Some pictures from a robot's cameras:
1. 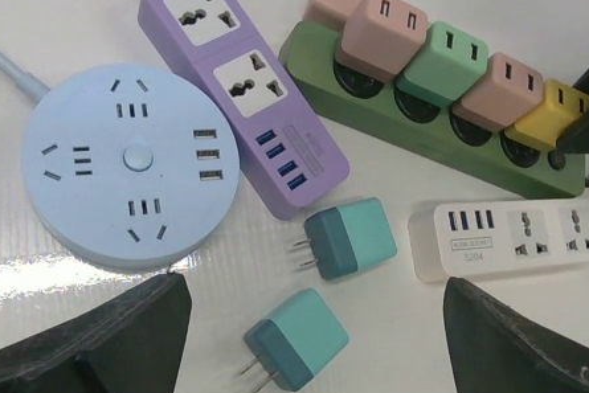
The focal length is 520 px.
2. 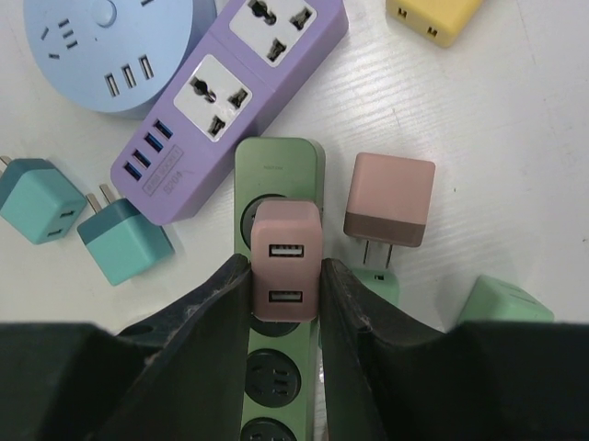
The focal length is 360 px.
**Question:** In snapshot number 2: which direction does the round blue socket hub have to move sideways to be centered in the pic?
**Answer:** Right.

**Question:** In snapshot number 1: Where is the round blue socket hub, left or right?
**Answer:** Left.

